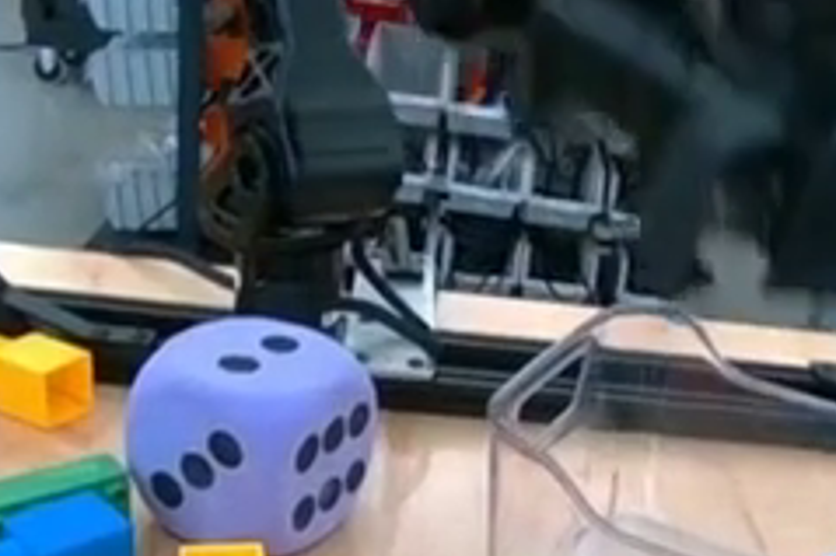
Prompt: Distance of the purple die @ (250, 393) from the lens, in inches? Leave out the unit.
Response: 17.7

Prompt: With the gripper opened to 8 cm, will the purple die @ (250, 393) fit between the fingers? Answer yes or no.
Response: No.

